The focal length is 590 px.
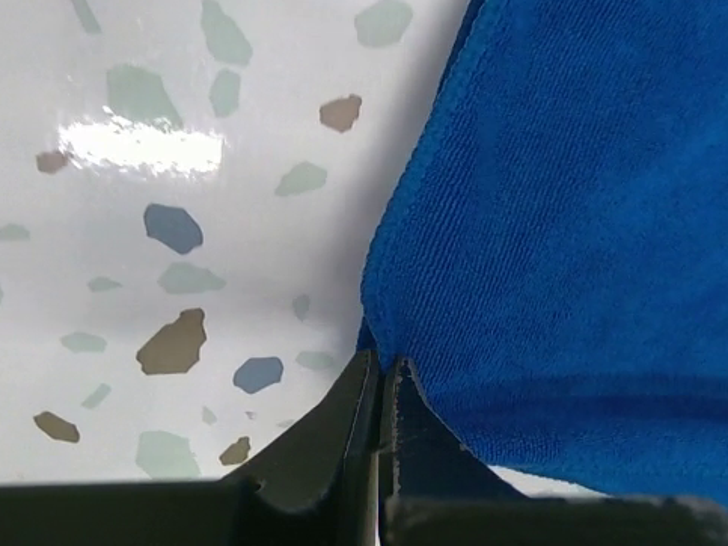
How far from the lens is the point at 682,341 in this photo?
0.18m

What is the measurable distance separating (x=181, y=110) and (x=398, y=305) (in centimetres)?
7.3

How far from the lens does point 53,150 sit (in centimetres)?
14.6

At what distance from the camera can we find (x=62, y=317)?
16.7 centimetres

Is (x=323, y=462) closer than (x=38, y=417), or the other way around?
(x=323, y=462)

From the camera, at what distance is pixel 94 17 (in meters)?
0.13

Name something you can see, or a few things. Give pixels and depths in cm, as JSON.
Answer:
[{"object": "blue towel", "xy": [647, 202], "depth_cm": 15.8}]

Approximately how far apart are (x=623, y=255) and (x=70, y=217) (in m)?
0.15

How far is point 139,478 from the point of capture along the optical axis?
20.0 cm

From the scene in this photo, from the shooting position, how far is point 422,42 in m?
0.14

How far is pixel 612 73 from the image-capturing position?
5.63 inches

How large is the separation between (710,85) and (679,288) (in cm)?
6.1

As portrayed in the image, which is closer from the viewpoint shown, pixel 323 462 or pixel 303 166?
pixel 323 462

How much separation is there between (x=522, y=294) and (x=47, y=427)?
0.480 ft

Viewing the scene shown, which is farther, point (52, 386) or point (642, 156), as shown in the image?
point (52, 386)

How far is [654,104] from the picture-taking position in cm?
14.7

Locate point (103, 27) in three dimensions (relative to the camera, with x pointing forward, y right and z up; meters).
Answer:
(0.135, -0.058, 0.055)

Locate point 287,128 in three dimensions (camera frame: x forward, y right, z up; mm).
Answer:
(148, -19, 36)
